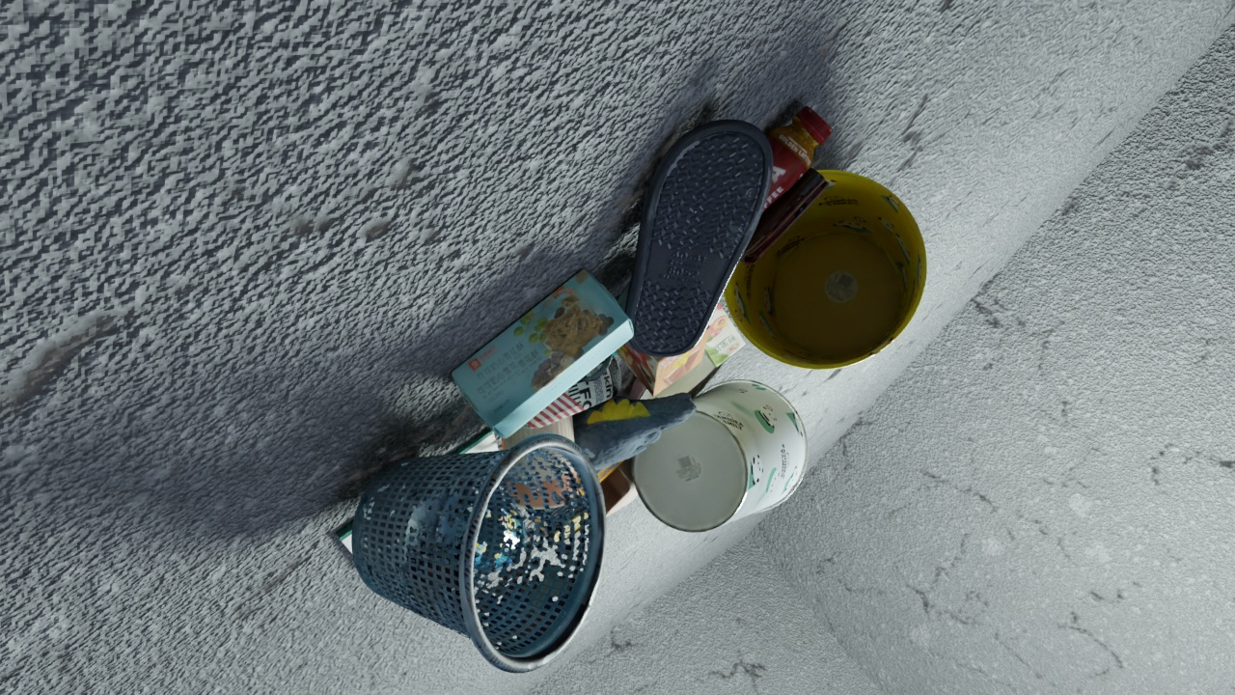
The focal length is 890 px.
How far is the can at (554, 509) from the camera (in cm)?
120.2
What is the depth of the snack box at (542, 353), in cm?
88.3
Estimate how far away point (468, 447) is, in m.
1.060
